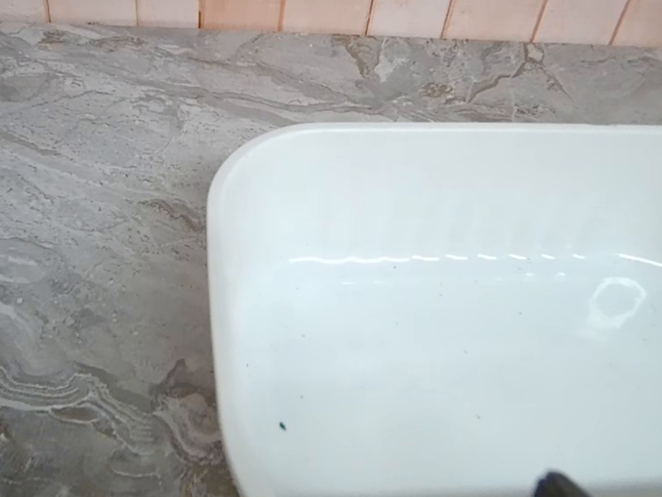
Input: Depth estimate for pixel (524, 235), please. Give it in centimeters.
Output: 28.4
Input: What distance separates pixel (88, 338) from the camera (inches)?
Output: 8.8
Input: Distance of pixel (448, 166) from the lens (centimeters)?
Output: 25.4
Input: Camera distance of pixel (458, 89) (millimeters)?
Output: 395
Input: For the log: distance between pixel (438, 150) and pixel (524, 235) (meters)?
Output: 0.063
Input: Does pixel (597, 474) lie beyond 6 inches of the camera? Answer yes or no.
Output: Yes.
